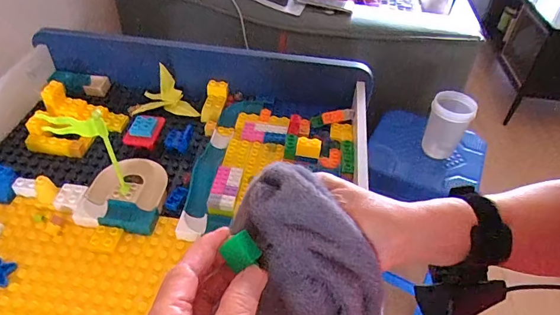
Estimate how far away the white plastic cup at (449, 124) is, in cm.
89.9
